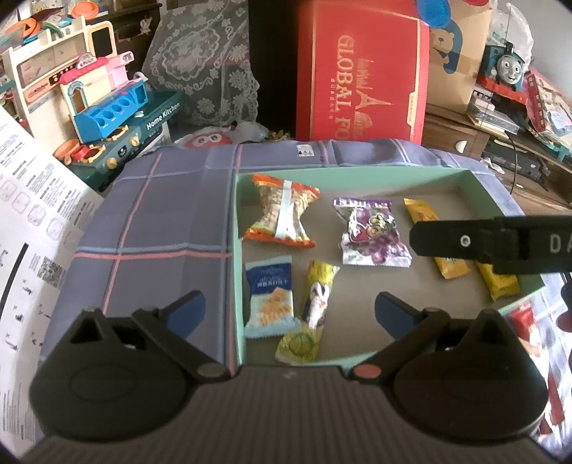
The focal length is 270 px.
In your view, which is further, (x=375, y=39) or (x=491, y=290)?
(x=375, y=39)

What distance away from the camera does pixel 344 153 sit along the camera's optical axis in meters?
0.462

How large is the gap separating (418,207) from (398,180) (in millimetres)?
51

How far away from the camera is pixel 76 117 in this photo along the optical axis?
1.682ft

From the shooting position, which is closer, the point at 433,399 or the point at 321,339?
the point at 433,399

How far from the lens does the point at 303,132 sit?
25.37 inches

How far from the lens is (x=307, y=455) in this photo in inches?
1.37

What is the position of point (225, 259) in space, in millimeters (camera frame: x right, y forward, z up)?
(-76, 311, -36)

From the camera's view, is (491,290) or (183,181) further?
(183,181)

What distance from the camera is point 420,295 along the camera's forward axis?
0.914 ft

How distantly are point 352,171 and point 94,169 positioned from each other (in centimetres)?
59.8

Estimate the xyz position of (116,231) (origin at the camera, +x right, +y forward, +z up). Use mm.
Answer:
(-253, 334, -4)

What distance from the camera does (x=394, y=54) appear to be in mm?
512

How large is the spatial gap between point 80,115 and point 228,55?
52.4cm

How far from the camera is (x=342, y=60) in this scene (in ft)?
1.750

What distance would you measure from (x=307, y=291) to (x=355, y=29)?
602 millimetres

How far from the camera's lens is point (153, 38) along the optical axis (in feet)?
2.661

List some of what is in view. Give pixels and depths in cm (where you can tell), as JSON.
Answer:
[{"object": "train toy", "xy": [506, 68]}, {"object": "green tray", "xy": [358, 172], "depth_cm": 34.9}]
